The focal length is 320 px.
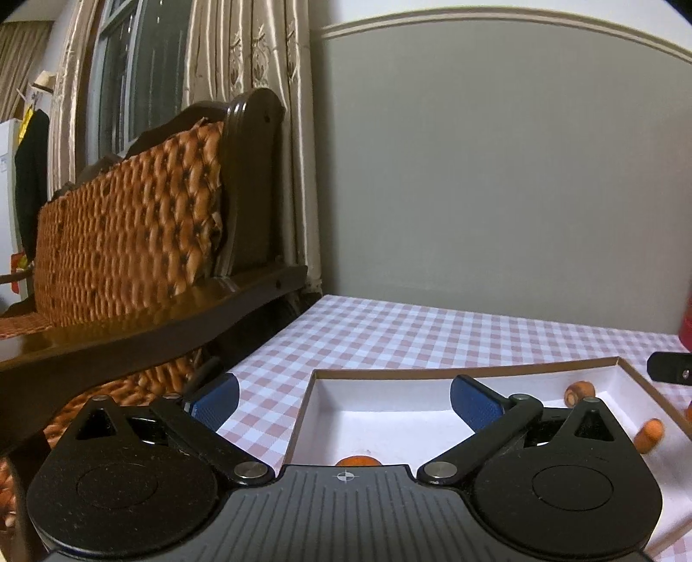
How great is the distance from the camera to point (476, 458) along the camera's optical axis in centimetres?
6.4

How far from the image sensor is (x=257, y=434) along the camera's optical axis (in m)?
0.260

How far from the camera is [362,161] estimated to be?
1.832 feet

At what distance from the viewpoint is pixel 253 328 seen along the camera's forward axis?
1.610 feet

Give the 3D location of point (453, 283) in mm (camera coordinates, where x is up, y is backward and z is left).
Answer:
(27, -557, -190)

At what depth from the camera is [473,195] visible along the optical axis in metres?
0.496

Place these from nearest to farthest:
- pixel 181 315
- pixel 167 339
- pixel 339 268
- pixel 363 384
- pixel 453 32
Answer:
1. pixel 363 384
2. pixel 167 339
3. pixel 181 315
4. pixel 453 32
5. pixel 339 268

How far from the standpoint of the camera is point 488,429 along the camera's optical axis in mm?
76

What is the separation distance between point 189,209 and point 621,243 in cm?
74.6

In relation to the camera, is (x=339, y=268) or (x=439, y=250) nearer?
(x=439, y=250)

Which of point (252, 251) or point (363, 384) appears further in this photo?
point (252, 251)

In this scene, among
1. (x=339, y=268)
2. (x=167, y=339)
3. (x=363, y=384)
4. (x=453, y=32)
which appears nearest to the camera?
(x=363, y=384)

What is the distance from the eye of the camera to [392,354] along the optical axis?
393 mm

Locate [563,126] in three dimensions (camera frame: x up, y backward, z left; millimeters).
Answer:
(283, -387, -357)

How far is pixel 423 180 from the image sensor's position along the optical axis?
52.5 centimetres

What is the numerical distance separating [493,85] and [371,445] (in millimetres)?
555

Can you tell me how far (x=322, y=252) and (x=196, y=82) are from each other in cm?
49.5

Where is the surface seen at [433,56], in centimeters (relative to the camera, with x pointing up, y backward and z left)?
(42.7, -43.8, -15.2)

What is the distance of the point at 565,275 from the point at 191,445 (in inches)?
22.65

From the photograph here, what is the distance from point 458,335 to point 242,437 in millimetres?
312

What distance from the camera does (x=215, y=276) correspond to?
48.9 cm

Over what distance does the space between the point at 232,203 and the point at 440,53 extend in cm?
44.9

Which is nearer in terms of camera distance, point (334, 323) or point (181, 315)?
point (181, 315)
